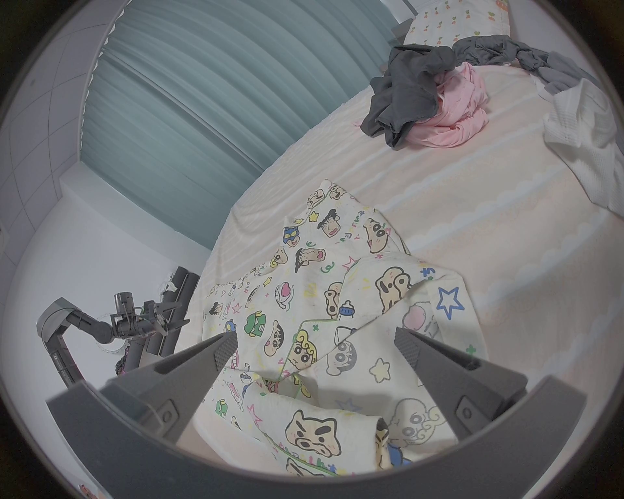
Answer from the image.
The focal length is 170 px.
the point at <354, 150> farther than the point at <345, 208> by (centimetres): 10
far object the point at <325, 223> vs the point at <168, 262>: point at <168, 262>
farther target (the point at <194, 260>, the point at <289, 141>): point at <194, 260>
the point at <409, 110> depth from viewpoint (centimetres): 18
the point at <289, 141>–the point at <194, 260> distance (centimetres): 203
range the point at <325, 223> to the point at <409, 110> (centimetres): 22
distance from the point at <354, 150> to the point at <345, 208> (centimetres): 21
